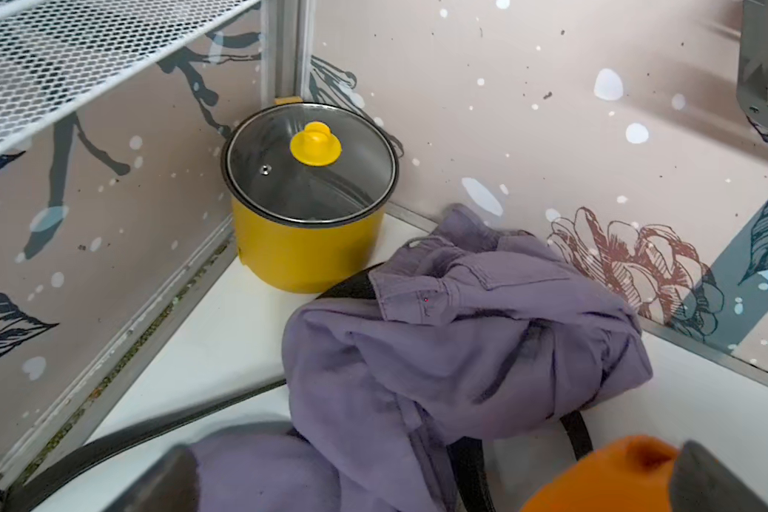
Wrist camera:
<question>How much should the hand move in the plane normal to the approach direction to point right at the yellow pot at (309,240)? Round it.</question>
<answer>left 11 cm, down 16 cm</answer>
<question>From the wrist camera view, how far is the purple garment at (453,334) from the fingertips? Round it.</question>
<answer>roughly 34 cm</answer>
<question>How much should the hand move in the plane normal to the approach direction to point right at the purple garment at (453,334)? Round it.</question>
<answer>right 2 cm, down 21 cm</answer>
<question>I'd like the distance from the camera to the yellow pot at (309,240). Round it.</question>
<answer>roughly 46 cm</answer>
